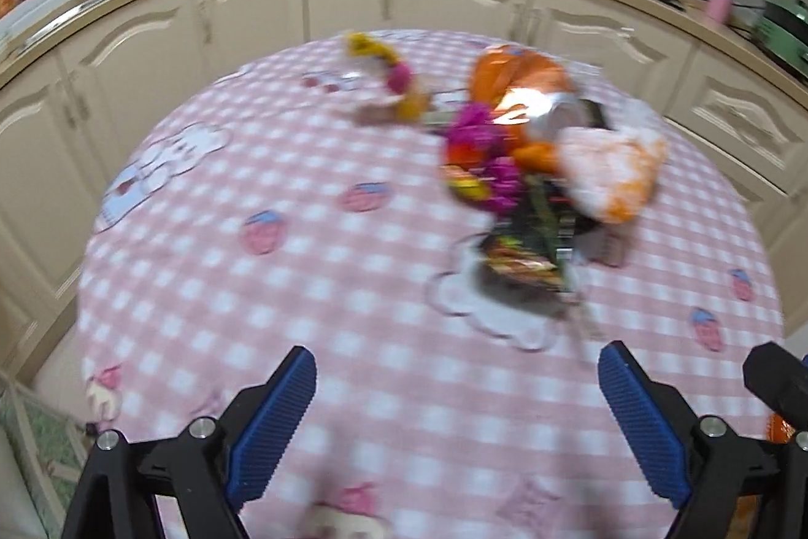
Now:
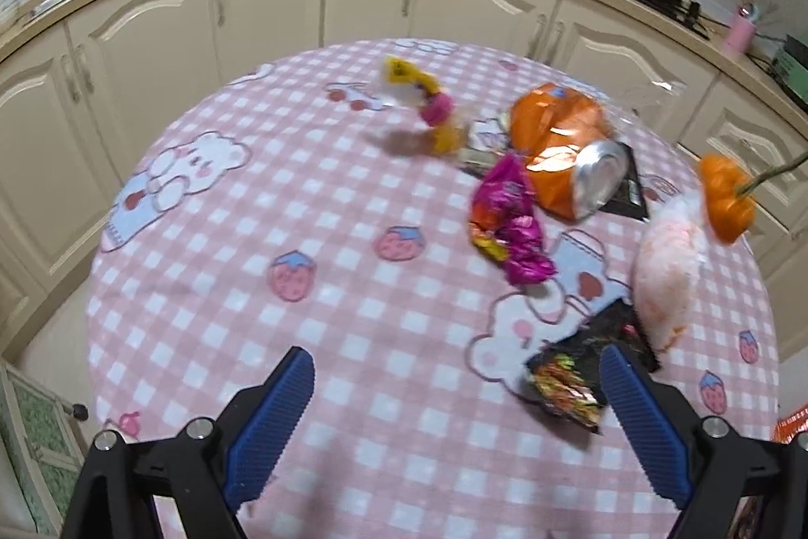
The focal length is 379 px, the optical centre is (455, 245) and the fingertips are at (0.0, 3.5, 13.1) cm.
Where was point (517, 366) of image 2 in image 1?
[484, 301]
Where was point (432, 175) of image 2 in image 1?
[398, 138]
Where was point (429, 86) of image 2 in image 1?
[390, 56]
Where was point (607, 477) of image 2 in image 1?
[590, 416]
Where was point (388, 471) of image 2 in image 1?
[348, 408]
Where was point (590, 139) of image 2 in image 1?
[550, 93]
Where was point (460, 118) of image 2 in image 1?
[423, 85]
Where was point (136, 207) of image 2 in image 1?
[127, 192]
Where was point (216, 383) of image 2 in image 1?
[191, 332]
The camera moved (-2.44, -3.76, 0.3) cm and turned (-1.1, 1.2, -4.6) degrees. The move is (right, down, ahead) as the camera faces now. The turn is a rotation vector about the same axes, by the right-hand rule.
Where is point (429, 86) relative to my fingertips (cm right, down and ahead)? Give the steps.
Same point in image 1: (390, 56)
Lens distortion: too large to triangulate
Depth by eye ≈ 24.4 cm
Right of the camera ≈ -1.8 cm
Down from the camera ≈ -11.0 cm
From the fingertips = (right, down, depth) − fingertips = (-1.8, -11.0, 24.4) − (0.0, 3.5, 13.1) = (-1.8, -14.5, 11.3) cm
Between the fingers? no
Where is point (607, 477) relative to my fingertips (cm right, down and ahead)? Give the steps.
Same point in image 1: (590, 416)
Lens distortion: too large to triangulate
Depth by eye ≈ 15.7 cm
Right of the camera ≈ 7.8 cm
Down from the camera ≈ 11.9 cm
From the fingertips = (right, down, depth) − fingertips = (7.8, 11.9, 15.7) − (0.0, 3.5, 13.1) = (7.8, 8.4, 2.6) cm
Between the fingers? no
